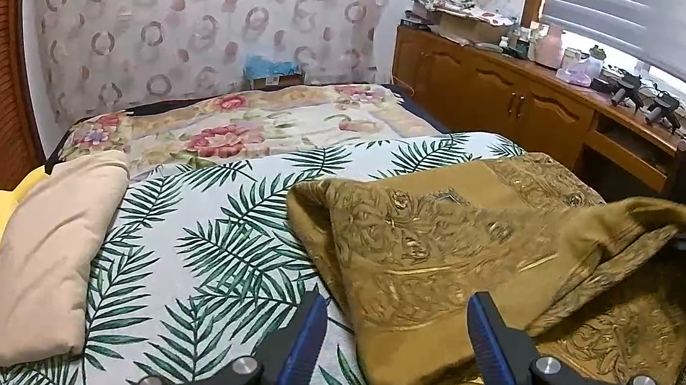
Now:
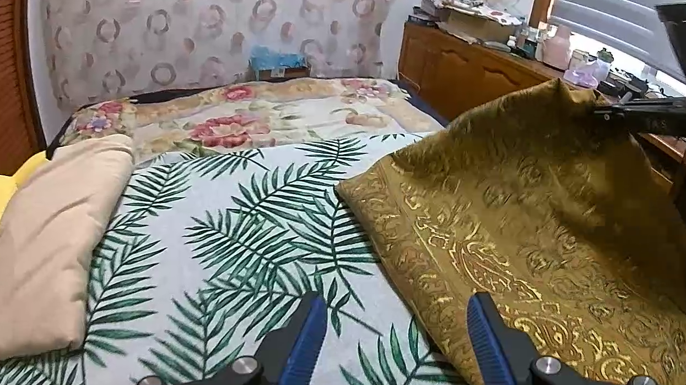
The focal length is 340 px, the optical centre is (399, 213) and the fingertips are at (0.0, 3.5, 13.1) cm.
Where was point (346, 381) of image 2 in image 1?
[325, 381]
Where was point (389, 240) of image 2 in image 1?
[375, 245]
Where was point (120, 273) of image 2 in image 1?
[117, 282]
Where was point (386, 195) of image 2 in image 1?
[373, 201]
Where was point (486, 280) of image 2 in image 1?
[474, 283]
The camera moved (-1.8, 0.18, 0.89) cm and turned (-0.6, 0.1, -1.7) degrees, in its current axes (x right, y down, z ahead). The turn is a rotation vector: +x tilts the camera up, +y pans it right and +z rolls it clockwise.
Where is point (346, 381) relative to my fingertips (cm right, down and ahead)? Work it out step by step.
In image 1: (325, 381)
Lens distortion: too large to triangulate
Depth by eye ≈ 18.0 cm
Right of the camera ≈ -3.1 cm
Down from the camera ≈ 9.9 cm
Offset = (right, down, depth) − fingertips = (-3.1, 9.9, 18.0) − (0.0, 3.5, 13.1) = (-3.1, 6.4, 4.9) cm
Would the fingertips close on that exact spot? no
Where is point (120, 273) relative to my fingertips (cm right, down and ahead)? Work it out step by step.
In image 1: (117, 282)
Lens distortion: too large to triangulate
Depth by eye ≈ 19.3 cm
Right of the camera ≈ -21.5 cm
Down from the camera ≈ 4.6 cm
Offset = (right, down, depth) − fingertips = (-21.5, 4.6, 19.3) − (0.0, 3.5, 13.1) = (-21.5, 1.1, 6.2) cm
Would the fingertips close on that exact spot? no
